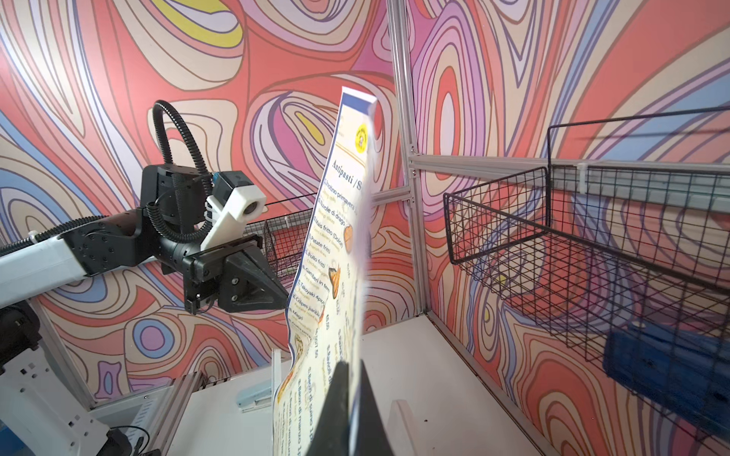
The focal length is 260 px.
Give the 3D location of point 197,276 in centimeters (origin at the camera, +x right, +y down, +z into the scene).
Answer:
(-16.0, 4.6, 26.4)

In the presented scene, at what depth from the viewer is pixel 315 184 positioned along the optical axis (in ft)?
2.352

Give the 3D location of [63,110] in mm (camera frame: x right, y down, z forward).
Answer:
(-634, -240, 558)

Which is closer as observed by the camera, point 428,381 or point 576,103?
point 576,103

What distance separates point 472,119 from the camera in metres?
0.510

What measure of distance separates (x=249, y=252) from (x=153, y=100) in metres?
0.535

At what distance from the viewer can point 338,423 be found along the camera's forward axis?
6.6 centimetres

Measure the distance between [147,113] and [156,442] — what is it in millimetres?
706

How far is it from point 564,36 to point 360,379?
45.8 cm

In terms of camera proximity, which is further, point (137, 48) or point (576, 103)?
point (137, 48)

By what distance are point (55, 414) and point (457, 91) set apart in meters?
0.872

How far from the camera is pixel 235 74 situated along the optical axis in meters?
0.613

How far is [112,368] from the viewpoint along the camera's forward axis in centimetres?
71.0

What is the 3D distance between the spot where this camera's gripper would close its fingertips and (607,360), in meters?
0.189

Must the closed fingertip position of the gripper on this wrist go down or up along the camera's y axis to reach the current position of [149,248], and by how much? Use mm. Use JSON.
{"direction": "up", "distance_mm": 27}

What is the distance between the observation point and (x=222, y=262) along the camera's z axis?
0.282 metres

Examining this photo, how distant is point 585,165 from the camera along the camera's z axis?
28.5cm

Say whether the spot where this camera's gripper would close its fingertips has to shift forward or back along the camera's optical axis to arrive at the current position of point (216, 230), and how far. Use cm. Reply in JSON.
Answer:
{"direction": "forward", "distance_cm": 18.3}

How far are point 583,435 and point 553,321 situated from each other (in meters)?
0.171

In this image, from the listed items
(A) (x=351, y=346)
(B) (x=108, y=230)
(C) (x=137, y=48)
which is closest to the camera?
(A) (x=351, y=346)

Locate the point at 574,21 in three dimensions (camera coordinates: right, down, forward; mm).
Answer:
(275, -238, 315)

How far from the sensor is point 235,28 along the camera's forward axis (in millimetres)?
593

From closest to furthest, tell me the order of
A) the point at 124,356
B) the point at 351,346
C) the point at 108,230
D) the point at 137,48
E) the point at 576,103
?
the point at 351,346 → the point at 108,230 → the point at 576,103 → the point at 137,48 → the point at 124,356

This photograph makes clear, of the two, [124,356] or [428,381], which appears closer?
[428,381]

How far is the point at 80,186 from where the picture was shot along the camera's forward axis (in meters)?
0.599

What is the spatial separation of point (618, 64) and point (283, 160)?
62.6cm

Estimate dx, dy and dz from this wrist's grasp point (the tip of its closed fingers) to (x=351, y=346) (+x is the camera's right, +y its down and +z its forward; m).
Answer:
(-0.001, -0.013, -0.007)
